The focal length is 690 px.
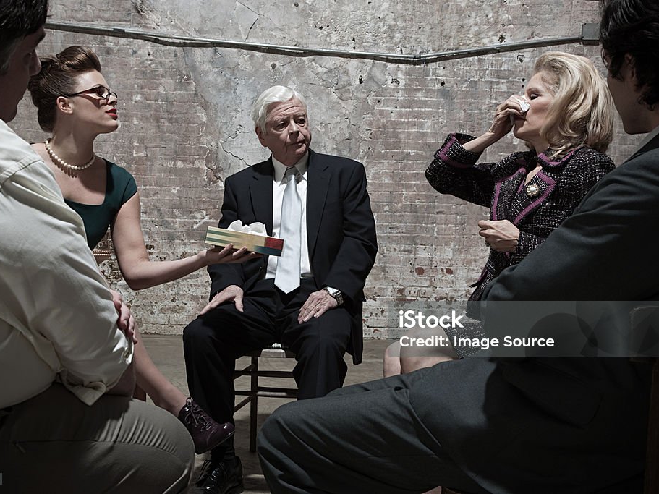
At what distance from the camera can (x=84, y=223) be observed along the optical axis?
275 centimetres

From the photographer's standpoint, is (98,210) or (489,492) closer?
(489,492)

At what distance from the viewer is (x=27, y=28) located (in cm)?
138

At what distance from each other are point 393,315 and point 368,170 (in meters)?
1.28

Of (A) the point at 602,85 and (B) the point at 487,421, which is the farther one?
(A) the point at 602,85

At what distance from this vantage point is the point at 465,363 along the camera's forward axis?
5.27 feet

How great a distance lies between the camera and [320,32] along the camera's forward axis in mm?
5898

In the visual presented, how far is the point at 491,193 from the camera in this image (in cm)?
332

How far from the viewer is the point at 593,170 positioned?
2.63 m

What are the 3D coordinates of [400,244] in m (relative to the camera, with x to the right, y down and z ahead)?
(0.61, -0.02, 5.97)

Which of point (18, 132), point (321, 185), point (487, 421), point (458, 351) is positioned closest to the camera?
point (487, 421)

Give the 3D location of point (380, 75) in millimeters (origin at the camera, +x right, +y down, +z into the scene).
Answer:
(428, -1450, 5873)

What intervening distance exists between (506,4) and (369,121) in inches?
59.3

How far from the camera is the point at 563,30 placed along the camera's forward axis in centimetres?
586

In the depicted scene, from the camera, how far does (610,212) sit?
4.50 feet

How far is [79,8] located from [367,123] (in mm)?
2567

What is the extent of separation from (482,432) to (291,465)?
488 mm

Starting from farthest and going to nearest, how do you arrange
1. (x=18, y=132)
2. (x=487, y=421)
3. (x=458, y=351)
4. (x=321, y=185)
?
(x=18, y=132)
(x=321, y=185)
(x=458, y=351)
(x=487, y=421)

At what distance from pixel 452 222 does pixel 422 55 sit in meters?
1.43

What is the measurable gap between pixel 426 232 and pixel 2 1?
488 cm

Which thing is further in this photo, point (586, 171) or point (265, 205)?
point (265, 205)

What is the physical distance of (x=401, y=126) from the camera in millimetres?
5880

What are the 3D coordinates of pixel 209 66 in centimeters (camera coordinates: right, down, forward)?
(-101, -152, 582)
